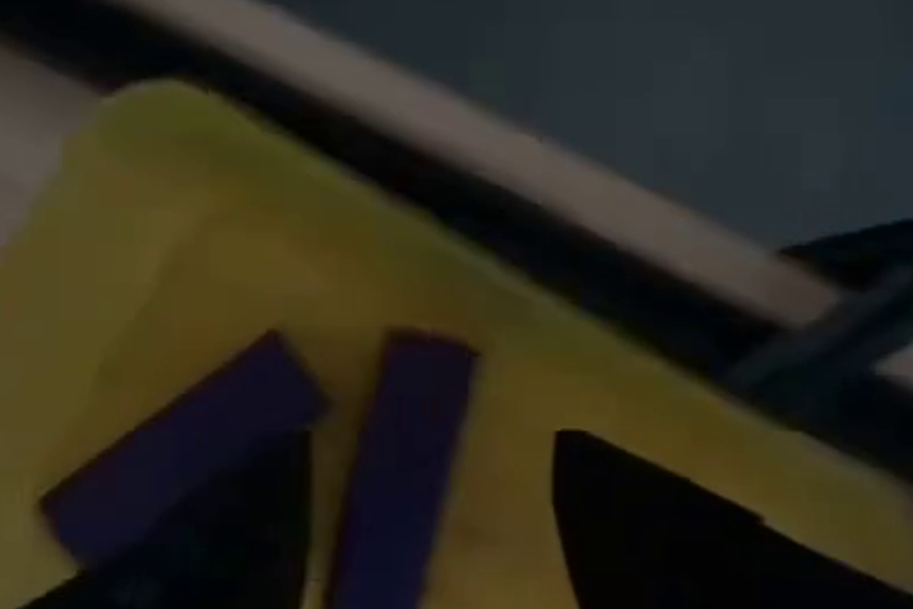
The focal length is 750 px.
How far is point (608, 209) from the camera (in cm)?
19.4
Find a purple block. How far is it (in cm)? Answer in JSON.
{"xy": [256, 399], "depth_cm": 18.8}
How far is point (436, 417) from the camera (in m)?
0.183
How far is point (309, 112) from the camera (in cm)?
18.6
